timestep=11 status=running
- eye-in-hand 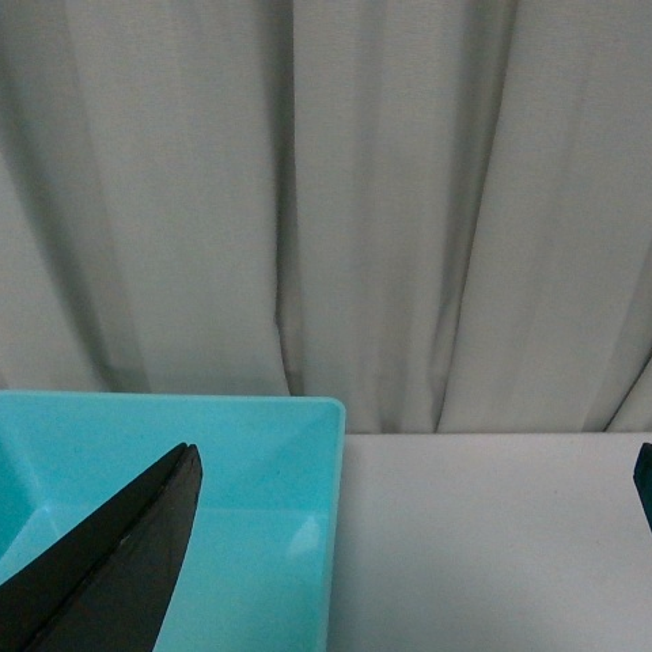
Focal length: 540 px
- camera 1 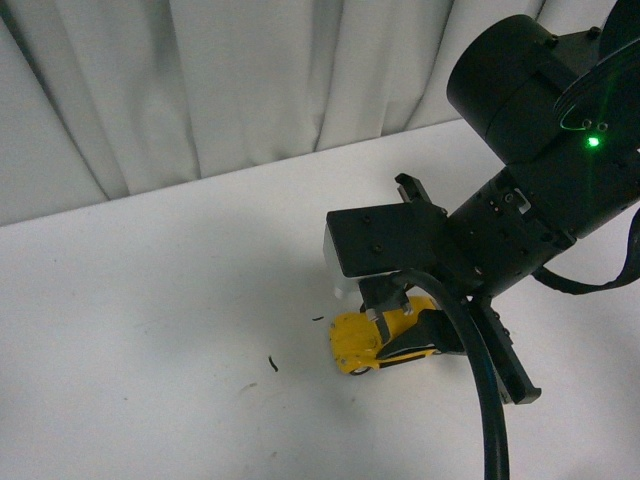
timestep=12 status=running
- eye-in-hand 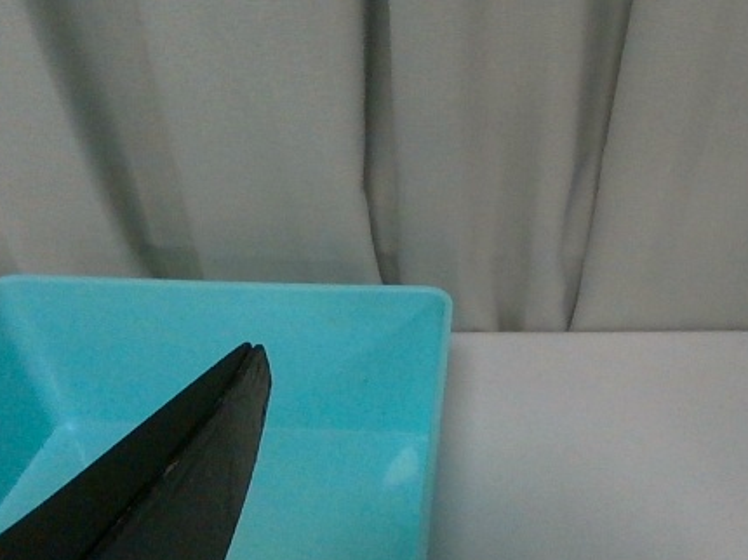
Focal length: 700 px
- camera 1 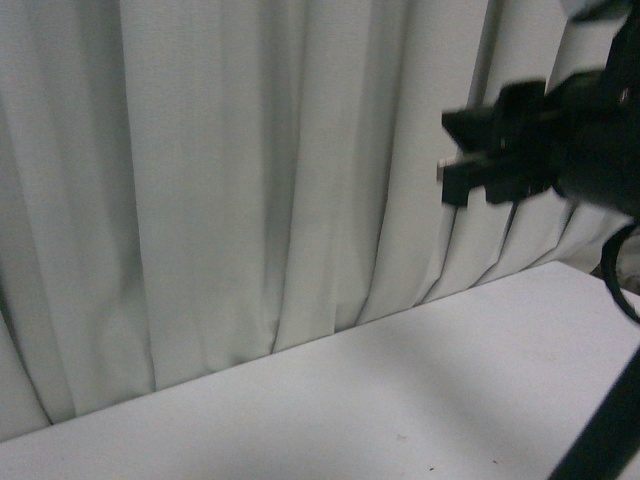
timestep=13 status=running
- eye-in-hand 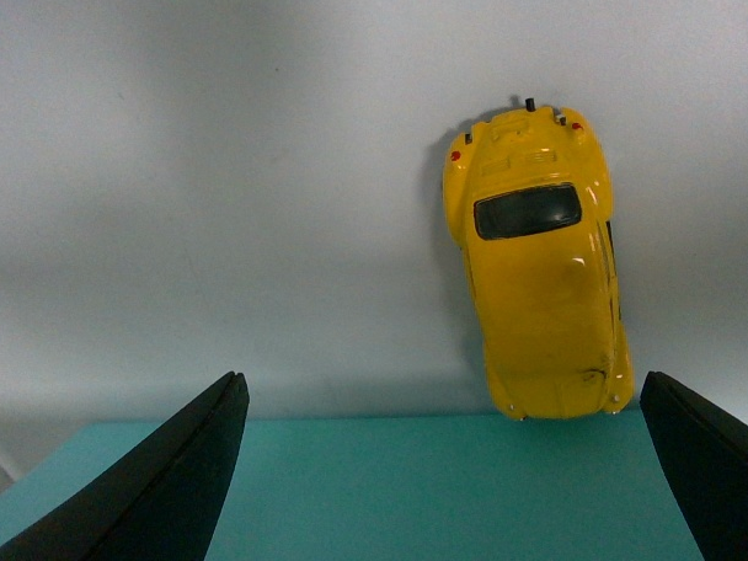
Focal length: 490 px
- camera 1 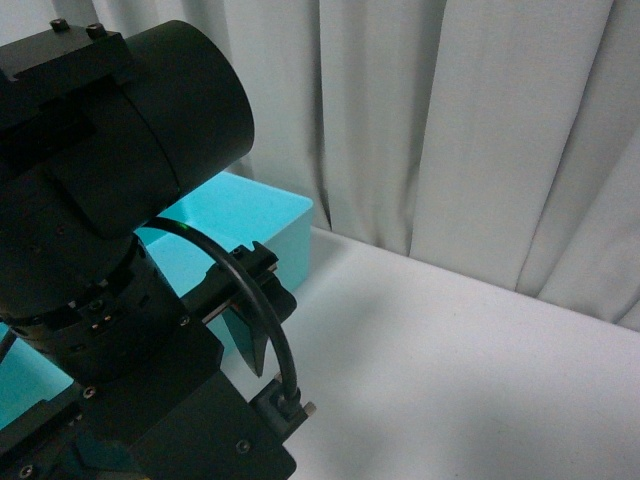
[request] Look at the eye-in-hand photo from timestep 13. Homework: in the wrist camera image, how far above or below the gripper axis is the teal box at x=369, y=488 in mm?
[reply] In the eye-in-hand camera, the up/down gap between the gripper's aim and the teal box at x=369, y=488 is 78 millimetres down.
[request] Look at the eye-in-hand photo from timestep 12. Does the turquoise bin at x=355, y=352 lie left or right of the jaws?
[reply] To bring the tool in line with the turquoise bin at x=355, y=352, nudge it left.
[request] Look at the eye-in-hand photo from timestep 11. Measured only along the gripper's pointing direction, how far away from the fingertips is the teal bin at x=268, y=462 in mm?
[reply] Only counting the approach direction, the teal bin at x=268, y=462 is forward of the fingertip plane by 206 millimetres.
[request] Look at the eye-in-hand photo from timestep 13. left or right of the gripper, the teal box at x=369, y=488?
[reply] The teal box at x=369, y=488 lies to the gripper's left.
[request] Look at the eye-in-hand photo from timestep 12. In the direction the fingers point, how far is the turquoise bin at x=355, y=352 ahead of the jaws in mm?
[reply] The gripper's remaining advance to be level with the turquoise bin at x=355, y=352 is 206 millimetres.
